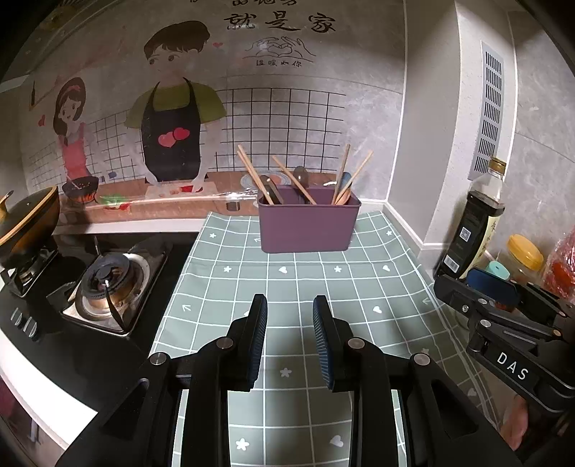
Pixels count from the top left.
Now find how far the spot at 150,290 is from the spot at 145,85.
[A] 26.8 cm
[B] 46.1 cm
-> [B]
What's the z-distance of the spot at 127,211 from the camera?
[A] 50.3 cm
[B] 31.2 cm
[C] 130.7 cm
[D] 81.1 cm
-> [A]
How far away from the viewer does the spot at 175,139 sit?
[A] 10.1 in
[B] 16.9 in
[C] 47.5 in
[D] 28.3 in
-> [B]
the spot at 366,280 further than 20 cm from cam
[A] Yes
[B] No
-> [A]
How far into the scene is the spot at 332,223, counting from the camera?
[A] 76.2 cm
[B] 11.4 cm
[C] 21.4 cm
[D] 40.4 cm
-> [D]
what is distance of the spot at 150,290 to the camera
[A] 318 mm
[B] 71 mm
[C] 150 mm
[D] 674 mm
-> [A]
